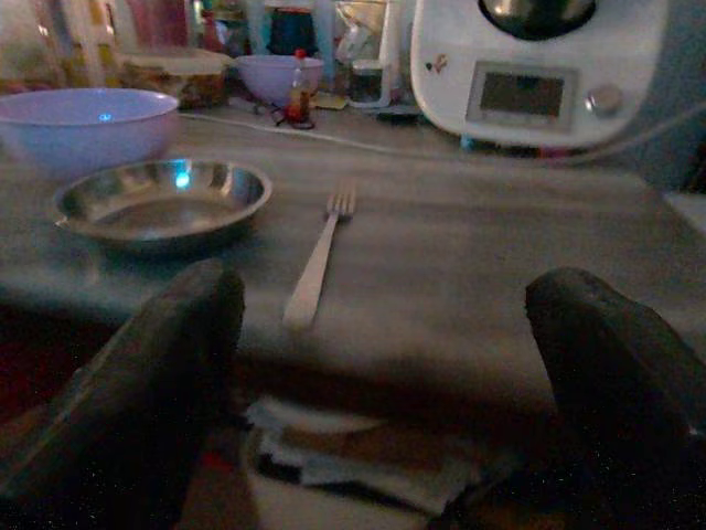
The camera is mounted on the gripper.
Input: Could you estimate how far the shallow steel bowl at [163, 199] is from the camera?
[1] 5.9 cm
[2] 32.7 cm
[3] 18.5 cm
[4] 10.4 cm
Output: [2] 32.7 cm
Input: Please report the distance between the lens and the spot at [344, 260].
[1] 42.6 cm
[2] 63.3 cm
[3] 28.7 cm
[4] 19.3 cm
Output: [3] 28.7 cm
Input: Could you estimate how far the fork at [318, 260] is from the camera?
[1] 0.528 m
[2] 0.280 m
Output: [2] 0.280 m
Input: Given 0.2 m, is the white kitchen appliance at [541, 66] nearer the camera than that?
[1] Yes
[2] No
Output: [2] No
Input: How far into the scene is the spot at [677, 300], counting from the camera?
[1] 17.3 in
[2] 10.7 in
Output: [2] 10.7 in
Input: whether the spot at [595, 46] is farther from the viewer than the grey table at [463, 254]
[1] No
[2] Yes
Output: [2] Yes
